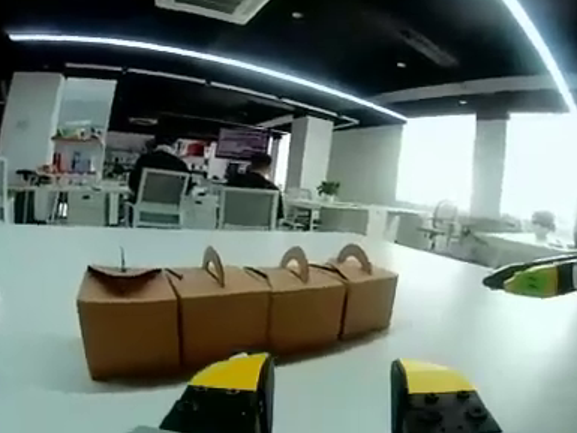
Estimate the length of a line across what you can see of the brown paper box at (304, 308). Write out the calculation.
Actual span ≈ 12.8 cm
Edge pixels: (289, 250), (315, 349)
Apparent span = √((315 − 289)² + (349 − 250)²) = 102 px
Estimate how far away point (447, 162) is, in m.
4.744
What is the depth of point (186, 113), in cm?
538.6
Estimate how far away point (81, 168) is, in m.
2.874
